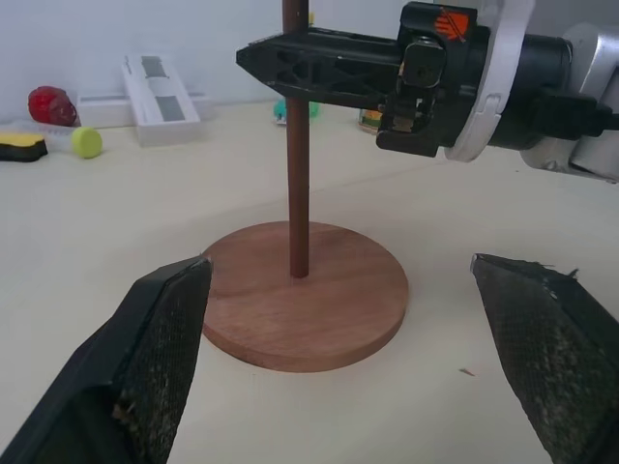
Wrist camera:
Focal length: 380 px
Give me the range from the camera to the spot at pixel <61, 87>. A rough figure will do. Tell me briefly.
549 mm or so.
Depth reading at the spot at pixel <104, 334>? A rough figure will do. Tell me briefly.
Depth: 62 mm.
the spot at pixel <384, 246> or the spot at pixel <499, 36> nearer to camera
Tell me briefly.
Closer: the spot at pixel <499, 36>
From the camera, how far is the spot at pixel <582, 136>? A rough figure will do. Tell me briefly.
It's roughly 162 mm from the lens.
